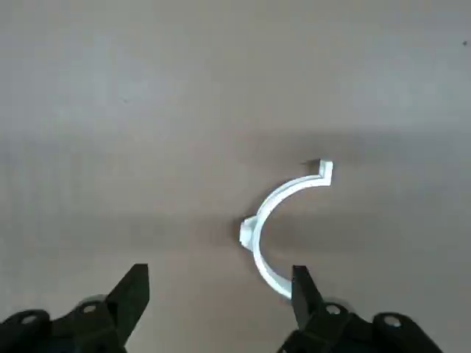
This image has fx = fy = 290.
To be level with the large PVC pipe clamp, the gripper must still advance 0.111 m.
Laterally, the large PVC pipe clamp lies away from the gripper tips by 0.021 m right.
